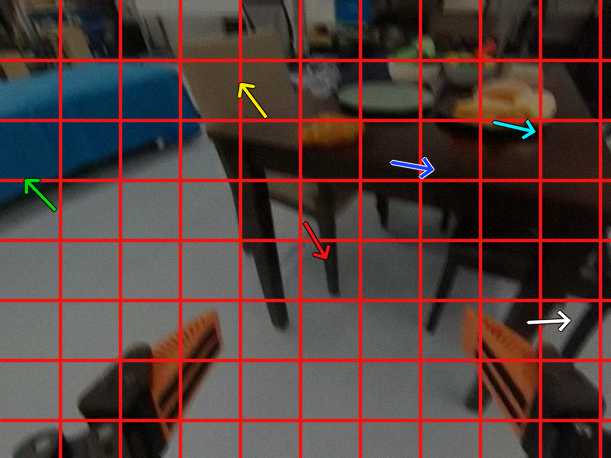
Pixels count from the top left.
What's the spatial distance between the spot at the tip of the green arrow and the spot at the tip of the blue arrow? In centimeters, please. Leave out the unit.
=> 207.9
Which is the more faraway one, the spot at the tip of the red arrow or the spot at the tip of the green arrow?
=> spot at the tip of the green arrow
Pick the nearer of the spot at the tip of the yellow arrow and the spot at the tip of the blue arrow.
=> spot at the tip of the blue arrow
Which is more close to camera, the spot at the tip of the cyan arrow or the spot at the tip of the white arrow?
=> spot at the tip of the cyan arrow
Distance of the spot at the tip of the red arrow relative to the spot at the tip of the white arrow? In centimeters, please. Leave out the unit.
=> 89.1
